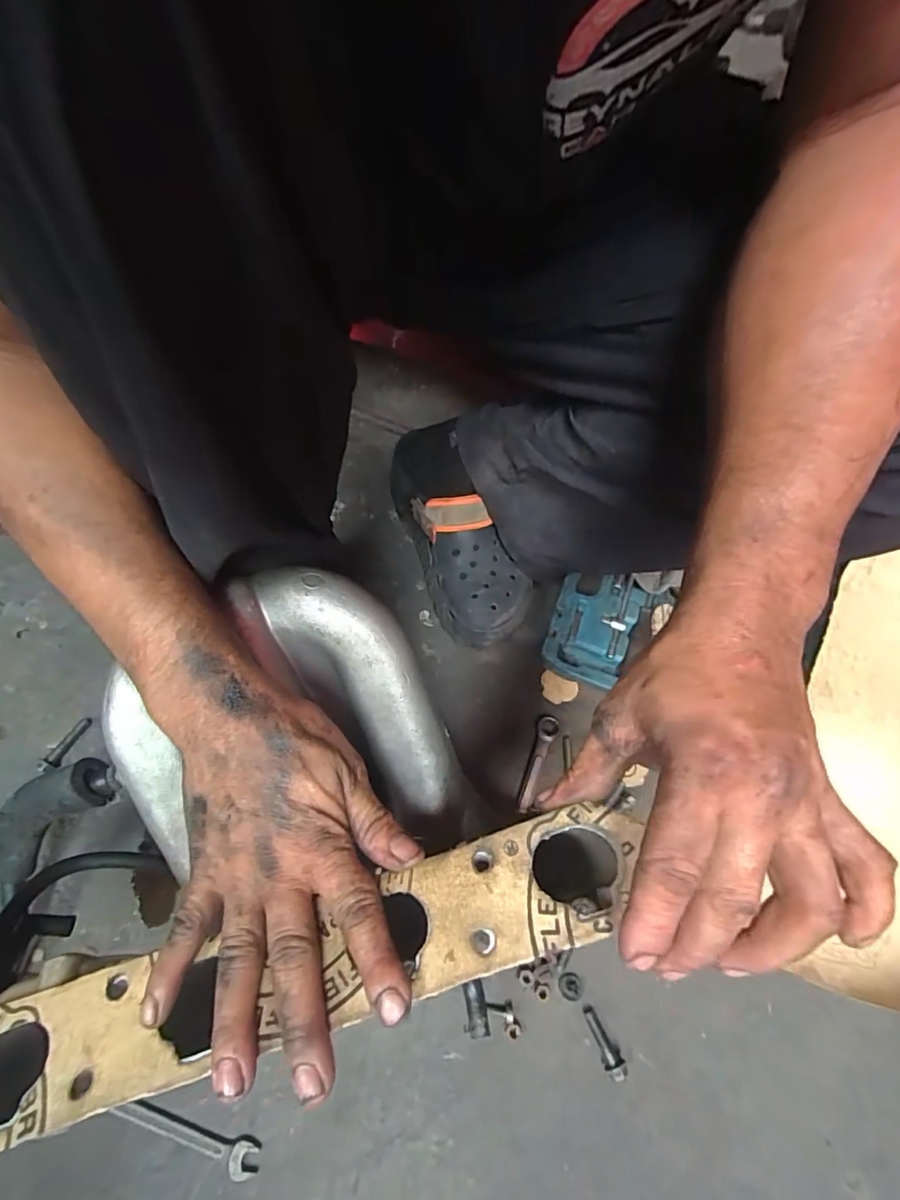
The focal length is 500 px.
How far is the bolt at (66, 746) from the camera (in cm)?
49.3
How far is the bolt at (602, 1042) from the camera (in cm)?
41.2
